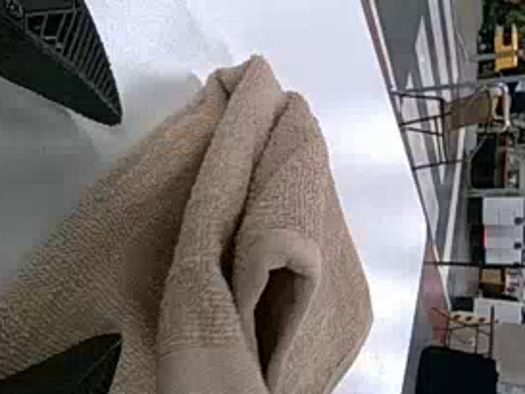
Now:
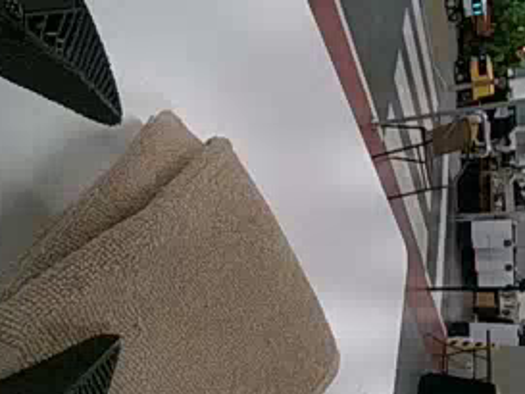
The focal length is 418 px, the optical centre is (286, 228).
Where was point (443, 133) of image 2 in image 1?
[463, 105]
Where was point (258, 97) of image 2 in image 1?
[294, 58]
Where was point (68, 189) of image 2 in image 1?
[109, 147]
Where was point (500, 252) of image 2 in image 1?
[511, 230]
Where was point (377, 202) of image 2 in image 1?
[402, 173]
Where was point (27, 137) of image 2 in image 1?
hidden
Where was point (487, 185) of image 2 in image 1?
[502, 161]
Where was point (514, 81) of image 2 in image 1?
out of view
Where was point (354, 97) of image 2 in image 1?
hidden
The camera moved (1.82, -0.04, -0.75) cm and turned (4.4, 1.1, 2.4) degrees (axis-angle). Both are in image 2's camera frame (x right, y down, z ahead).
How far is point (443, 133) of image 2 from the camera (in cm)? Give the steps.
Match in image 1: (463, 105)
Lens distortion: small
Corrected for the turn = (463, 105) rotated by (-4.4, -1.1, -2.4) degrees = (446, 133)
Parallax in x = 446 - 443 = 3 px, too small to triangulate
Depth by eye ≈ 343.4 cm
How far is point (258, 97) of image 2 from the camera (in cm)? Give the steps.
Match in image 1: (294, 58)
Lens distortion: small
Corrected for the turn = (294, 58) rotated by (-4.4, -1.1, -2.4) degrees = (280, 94)
Parallax in x = 280 - 258 = 22 px
Pixels from centre = 280 - 286 = -6 px
Depth = (focal length · move right - pixels from centre · move ahead) / parallax = (418 · 1.82 - (-6) · (-0.75)) / 22 = (760.76 - 4.5) / 22 = 756.26 / 22 = 34.4 cm
